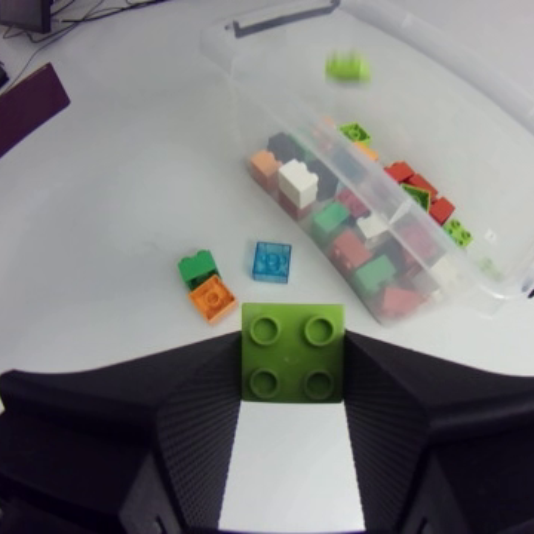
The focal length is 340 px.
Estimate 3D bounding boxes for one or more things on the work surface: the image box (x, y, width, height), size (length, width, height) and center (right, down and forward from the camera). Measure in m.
orange toy brick: [188, 274, 49, 49], [0.037, 0.031, 0.023], [-0.047, 0.032, 0.298] m

